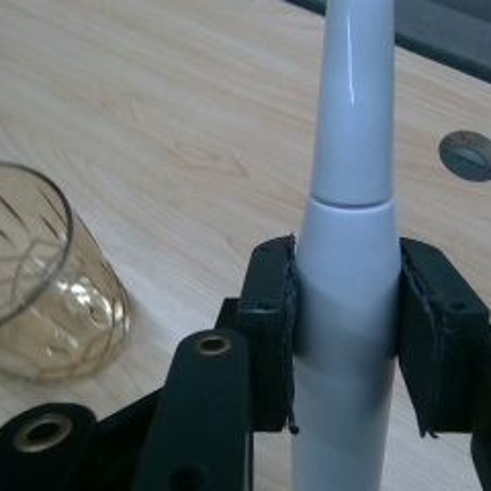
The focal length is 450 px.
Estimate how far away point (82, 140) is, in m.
0.318
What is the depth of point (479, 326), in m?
0.074
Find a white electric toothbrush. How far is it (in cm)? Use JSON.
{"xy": [346, 258], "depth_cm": 8.6}
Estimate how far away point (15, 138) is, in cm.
31.5
